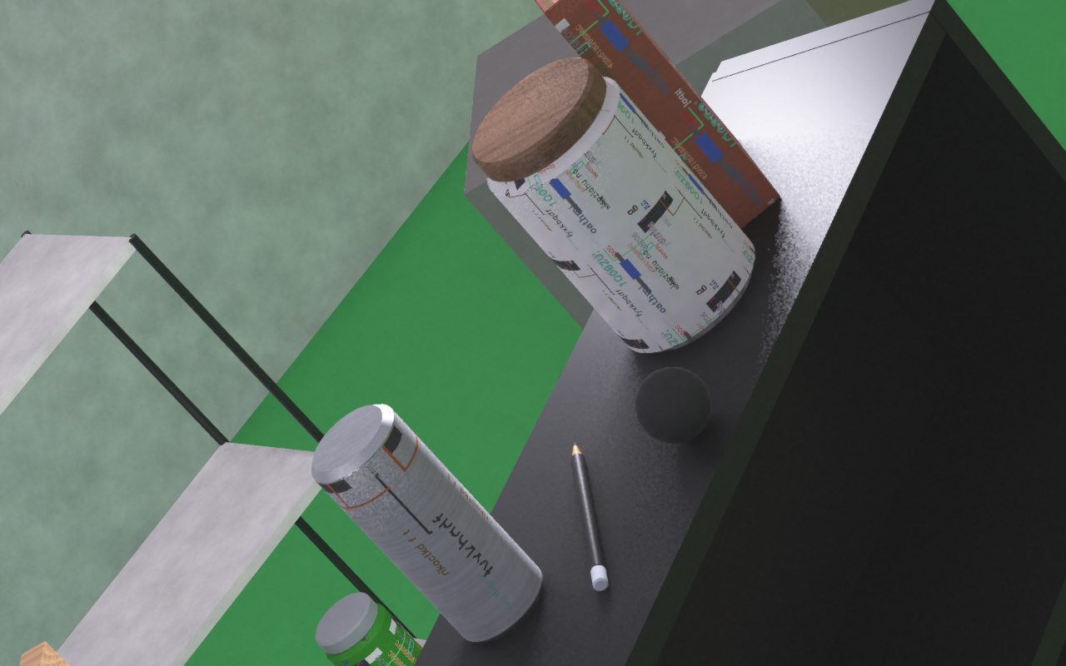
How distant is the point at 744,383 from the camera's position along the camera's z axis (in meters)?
2.257

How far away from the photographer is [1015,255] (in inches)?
100.15

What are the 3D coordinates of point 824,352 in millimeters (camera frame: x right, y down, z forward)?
(172, 12, 2556)

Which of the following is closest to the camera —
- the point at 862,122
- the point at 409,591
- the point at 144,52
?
the point at 862,122

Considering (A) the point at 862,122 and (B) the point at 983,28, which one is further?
(B) the point at 983,28

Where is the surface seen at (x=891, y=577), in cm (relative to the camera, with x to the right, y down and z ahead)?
(20.9, 14.2, 251.9)

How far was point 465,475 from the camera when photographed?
5378 millimetres

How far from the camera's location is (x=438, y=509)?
2190 mm

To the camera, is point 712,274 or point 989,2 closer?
point 712,274

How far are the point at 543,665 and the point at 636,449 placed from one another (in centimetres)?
15.2

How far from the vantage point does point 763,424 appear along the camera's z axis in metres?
2.247

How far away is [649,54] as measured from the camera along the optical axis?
2326mm

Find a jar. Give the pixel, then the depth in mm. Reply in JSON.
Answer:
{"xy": [613, 206], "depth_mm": 2274}

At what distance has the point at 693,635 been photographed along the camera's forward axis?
7.949 ft

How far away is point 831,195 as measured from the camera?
2342mm

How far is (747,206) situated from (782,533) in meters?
0.223

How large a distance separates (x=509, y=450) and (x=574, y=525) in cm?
308.9

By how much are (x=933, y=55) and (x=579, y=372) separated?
26.8 cm
